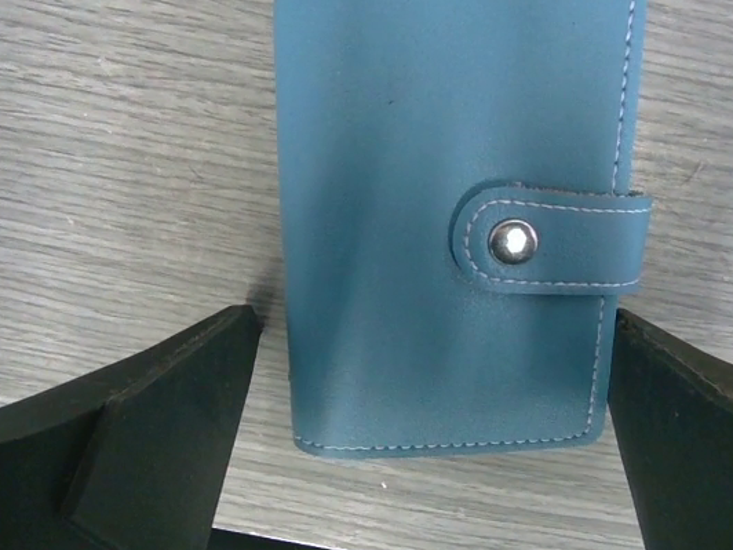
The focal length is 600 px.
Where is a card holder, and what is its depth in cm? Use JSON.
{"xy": [465, 218], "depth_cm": 11.9}
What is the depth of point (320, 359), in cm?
13.0
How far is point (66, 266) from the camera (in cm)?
14.8
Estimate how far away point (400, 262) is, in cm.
12.4
